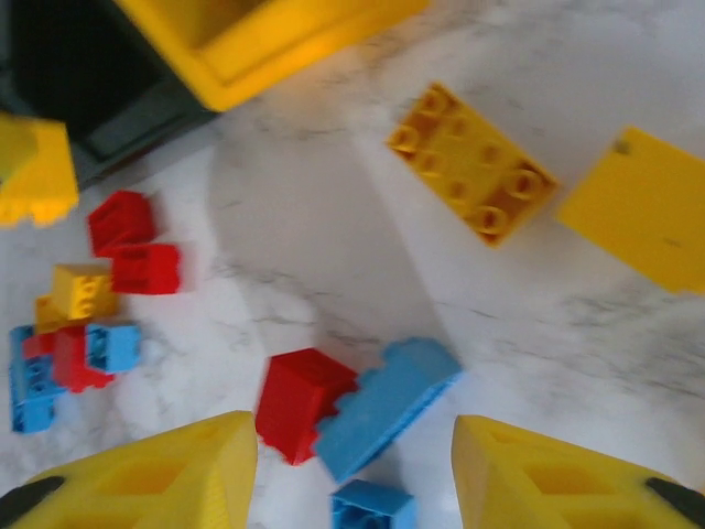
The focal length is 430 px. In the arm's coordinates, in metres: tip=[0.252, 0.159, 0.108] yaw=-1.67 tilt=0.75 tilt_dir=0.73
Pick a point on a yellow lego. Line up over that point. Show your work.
Yellow lego: at (486, 179)
Going straight down, the gripper lands at: (493, 369)
Error right in the image ≈ 0.006 m
Error up in the image ≈ 0.071 m
Image right, in the arm's axes = (cos(yaw), sin(yaw)) = (cos(-1.67), sin(-1.67)) = (-0.099, -0.995)
Image up, in the arm's axes = (-sin(yaw), cos(yaw)) = (0.995, -0.099)
Move = error right × image right + error up × image up = 0.006 × (-0.099, -0.995) + 0.071 × (0.995, -0.099) = (0.070, -0.013) m
Target = tip + move = (0.252, 0.159) + (0.070, -0.013) = (0.322, 0.146) m
Distance to move = √(0.070² + (-0.013)²) = 0.071 m
Lined up before moving (within 0.02 m)? 0.071 ≥ 0.02, so no
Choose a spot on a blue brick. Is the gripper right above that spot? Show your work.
Blue brick: at (394, 393)
Going straight down, the gripper lands at: (493, 369)
Error right in the image ≈ -0.026 m
Error up in the image ≈ -0.007 m
Image right, in the arm's axes = (cos(yaw), sin(yaw)) = (cos(-1.67), sin(-1.67)) = (-0.099, -0.995)
Image up, in the arm's axes = (-sin(yaw), cos(yaw)) = (0.995, -0.099)
Move = error right × image right + error up × image up = -0.026 × (-0.099, -0.995) + (-0.007) × (0.995, -0.099) = (-0.004, 0.027) m
Target = tip + move = (0.252, 0.159) + (-0.004, 0.027) = (0.248, 0.186) m
Distance to move = √((-0.004)² + 0.027²) = 0.027 m
Lined up (within 0.02 m)? 0.027 ≥ 0.02, so no
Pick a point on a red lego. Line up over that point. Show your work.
Red lego: at (304, 380)
Going straight down, the gripper lands at: (493, 369)
Error right in the image ≈ -0.070 m
Error up in the image ≈ -0.007 m
Image right, in the arm's axes = (cos(yaw), sin(yaw)) = (cos(-1.67), sin(-1.67)) = (-0.099, -0.995)
Image up, in the arm's axes = (-sin(yaw), cos(yaw)) = (0.995, -0.099)
Move = error right × image right + error up × image up = -0.070 × (-0.099, -0.995) + (-0.007) × (0.995, -0.099) = (0.000, 0.070) m
Target = tip + move = (0.252, 0.159) + (0.000, 0.070) = (0.252, 0.229) m
Distance to move = √(0.000² + 0.070²) = 0.070 m
Lined up before moving (within 0.02 m)? 0.070 ≥ 0.02, so no
